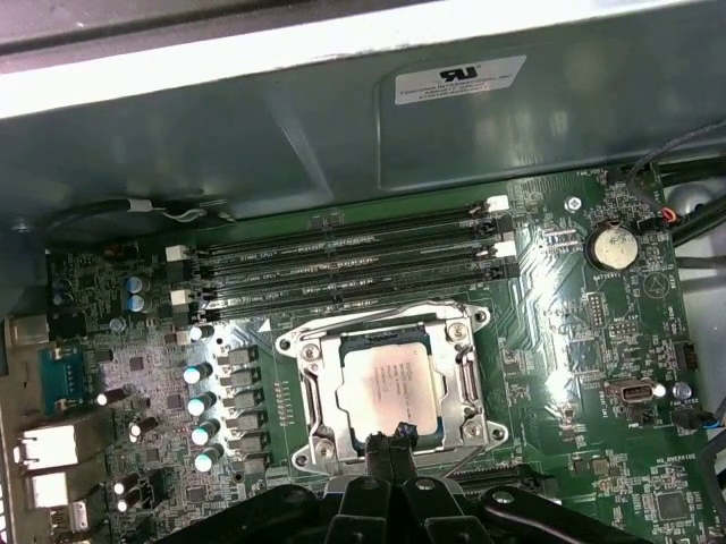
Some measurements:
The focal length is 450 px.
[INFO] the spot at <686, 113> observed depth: 0.159 m.
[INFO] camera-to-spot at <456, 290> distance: 0.215 m.
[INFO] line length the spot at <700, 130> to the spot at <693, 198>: 0.065 m.
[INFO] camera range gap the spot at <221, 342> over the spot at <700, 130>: 0.044 m.
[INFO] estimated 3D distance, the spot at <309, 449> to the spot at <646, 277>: 0.181 m.
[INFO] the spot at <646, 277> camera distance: 0.213 m.
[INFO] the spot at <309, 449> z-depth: 0.214 m.
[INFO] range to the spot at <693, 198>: 0.227 m.
